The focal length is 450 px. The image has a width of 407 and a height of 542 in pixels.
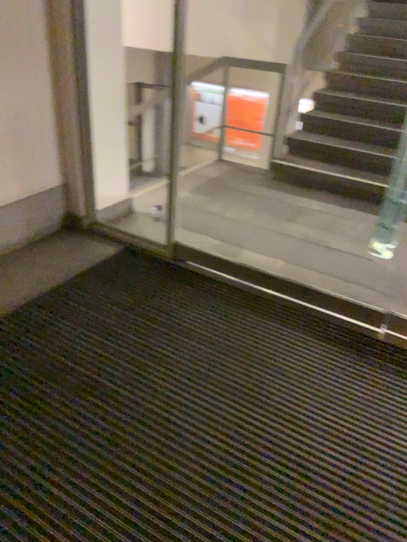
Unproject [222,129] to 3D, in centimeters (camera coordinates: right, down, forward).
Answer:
(19, -131, 436)

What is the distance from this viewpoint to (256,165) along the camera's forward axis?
438 cm

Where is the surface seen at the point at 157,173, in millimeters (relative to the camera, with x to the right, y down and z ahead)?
(-432, -865, 4289)

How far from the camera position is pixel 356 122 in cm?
419

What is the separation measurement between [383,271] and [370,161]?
1586 millimetres

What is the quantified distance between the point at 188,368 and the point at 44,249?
1.31 m

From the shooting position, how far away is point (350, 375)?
197cm

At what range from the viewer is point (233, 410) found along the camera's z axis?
5.77 feet

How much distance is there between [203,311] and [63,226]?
123 centimetres

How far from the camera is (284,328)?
7.32ft

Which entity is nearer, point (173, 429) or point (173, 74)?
point (173, 429)

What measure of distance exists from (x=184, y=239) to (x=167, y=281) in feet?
1.71

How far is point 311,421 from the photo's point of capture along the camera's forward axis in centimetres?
174

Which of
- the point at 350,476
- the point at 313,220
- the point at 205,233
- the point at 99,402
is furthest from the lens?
the point at 313,220

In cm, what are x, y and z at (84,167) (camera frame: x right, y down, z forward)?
(-73, -61, 281)

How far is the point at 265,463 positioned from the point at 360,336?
35.8 inches

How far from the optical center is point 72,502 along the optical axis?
140 centimetres

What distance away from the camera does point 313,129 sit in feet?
14.2

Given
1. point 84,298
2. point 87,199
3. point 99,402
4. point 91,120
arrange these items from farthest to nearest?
point 87,199 > point 91,120 > point 84,298 > point 99,402

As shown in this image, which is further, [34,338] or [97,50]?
[97,50]

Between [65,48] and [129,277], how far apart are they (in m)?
1.31

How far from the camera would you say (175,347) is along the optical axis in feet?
6.75
